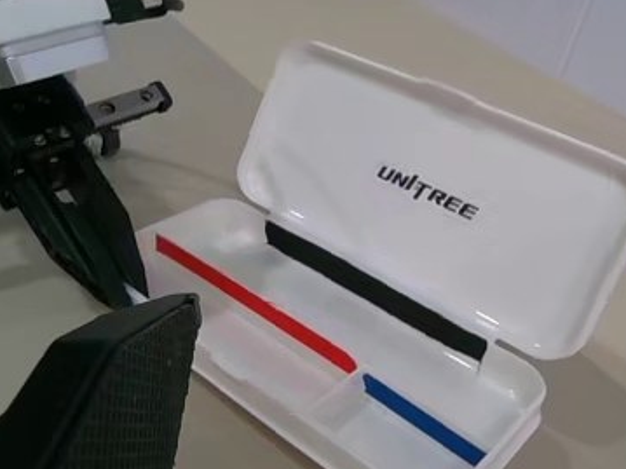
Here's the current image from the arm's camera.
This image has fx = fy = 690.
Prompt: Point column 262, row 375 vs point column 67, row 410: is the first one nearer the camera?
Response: no

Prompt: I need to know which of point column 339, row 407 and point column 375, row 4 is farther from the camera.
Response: point column 375, row 4

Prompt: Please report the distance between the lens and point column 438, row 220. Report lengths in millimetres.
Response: around 297 mm

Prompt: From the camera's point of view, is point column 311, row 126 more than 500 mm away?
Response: no

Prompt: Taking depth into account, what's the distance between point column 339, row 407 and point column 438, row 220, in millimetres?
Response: around 90 mm

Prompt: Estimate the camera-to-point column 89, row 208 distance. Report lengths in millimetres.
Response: around 307 mm

